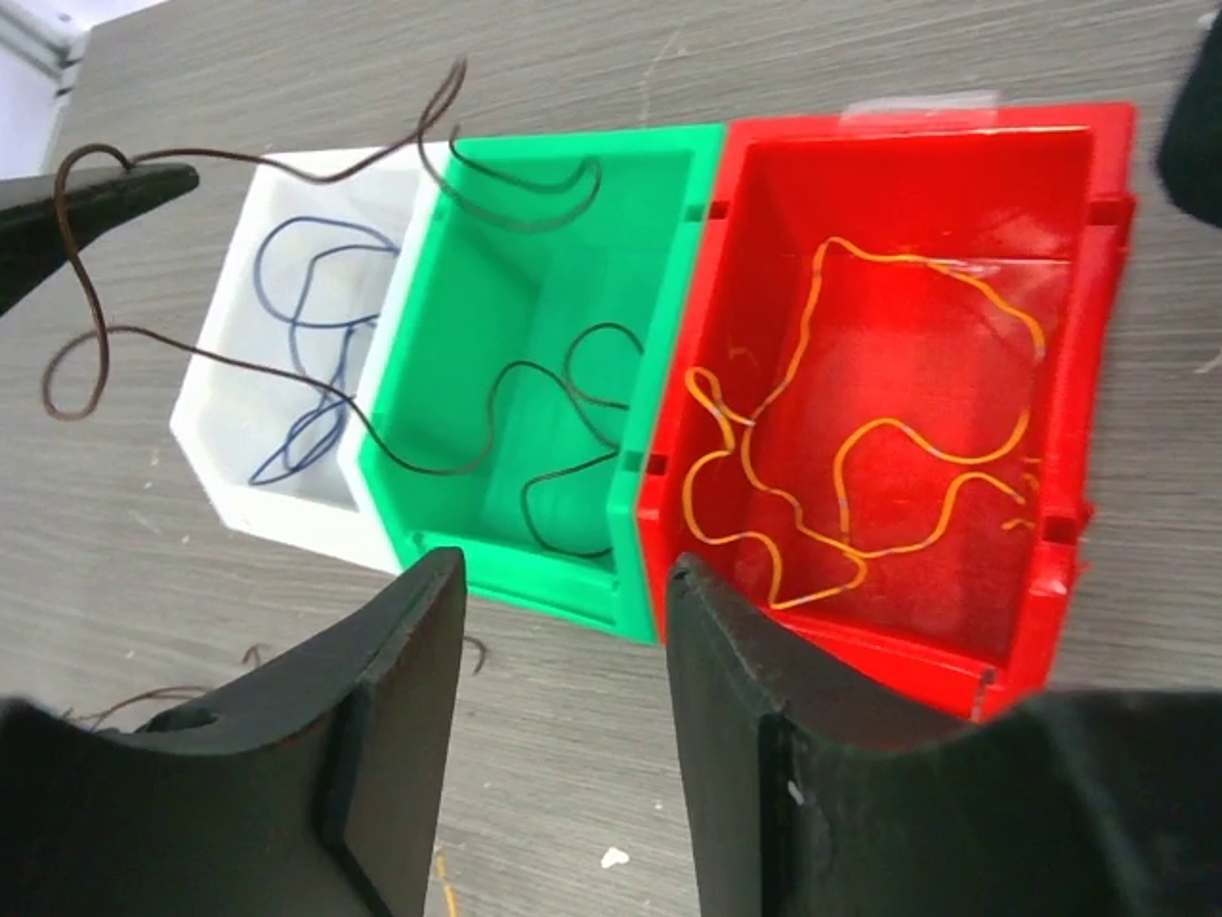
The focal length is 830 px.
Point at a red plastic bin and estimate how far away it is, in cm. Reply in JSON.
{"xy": [982, 190], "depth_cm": 26.6}
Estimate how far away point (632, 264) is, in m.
0.378
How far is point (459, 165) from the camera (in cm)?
33.8
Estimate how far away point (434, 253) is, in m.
0.333
